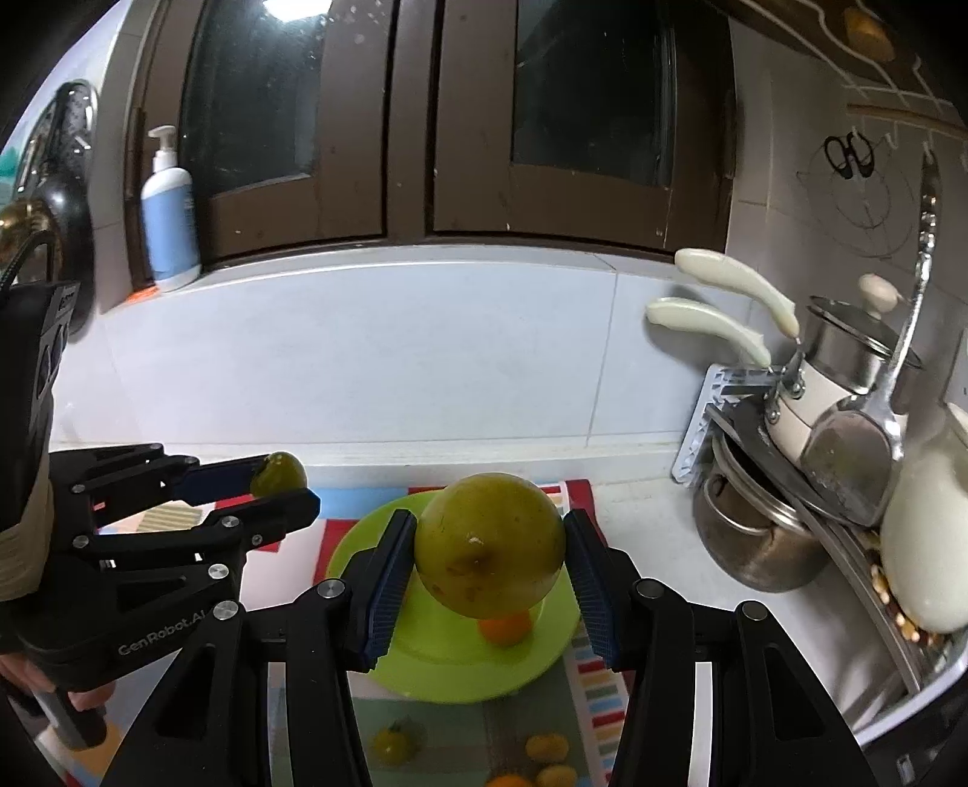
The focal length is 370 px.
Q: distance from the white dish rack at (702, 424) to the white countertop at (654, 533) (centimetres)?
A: around 13.3 cm
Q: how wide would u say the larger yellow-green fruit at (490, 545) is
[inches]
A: around 1.7 in
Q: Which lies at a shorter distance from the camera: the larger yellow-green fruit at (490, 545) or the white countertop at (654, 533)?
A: the larger yellow-green fruit
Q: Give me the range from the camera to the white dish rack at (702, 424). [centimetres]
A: around 37.1 cm
